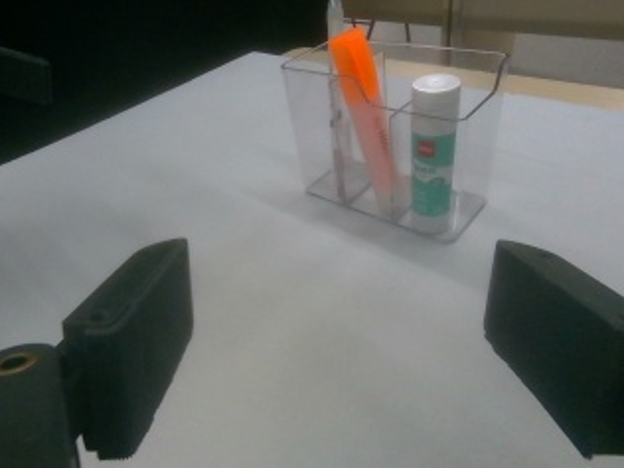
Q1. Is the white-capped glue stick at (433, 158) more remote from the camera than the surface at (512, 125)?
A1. No

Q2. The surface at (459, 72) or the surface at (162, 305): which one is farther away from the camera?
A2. The surface at (459, 72)

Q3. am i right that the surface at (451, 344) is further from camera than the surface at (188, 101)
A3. No

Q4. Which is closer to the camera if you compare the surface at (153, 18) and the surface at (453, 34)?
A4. The surface at (153, 18)

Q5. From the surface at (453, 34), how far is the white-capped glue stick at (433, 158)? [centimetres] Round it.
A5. 170 cm

